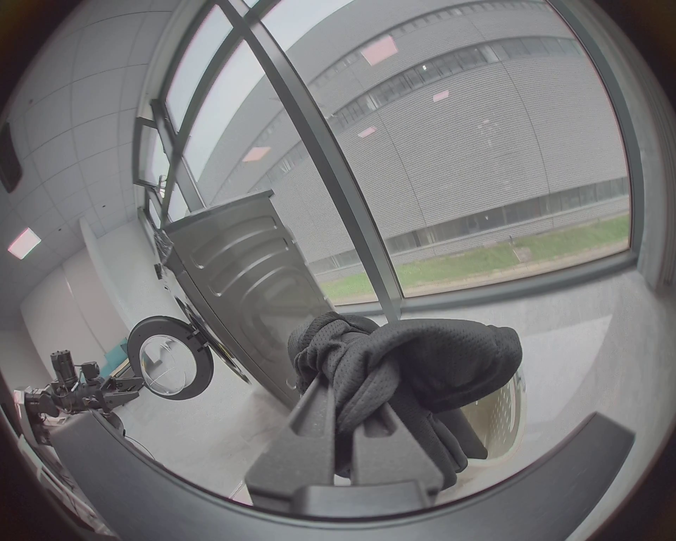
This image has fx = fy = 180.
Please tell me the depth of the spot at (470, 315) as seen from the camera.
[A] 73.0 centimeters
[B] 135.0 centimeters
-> [A]
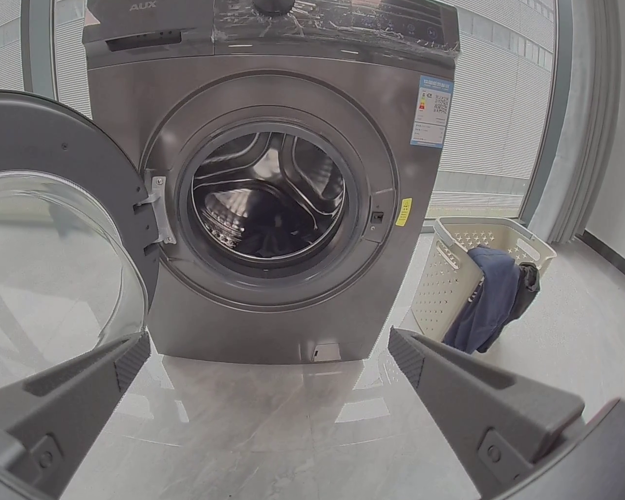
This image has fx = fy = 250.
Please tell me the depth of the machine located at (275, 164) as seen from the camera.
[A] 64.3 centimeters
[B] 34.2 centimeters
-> [A]
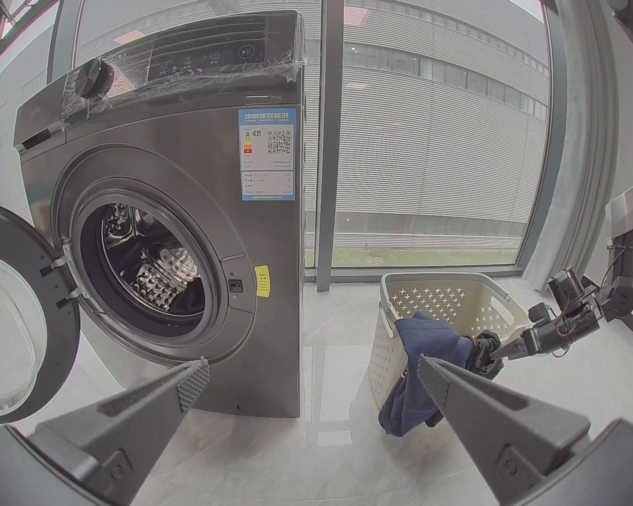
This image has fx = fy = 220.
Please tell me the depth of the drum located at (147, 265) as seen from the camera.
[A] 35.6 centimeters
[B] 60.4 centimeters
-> [B]
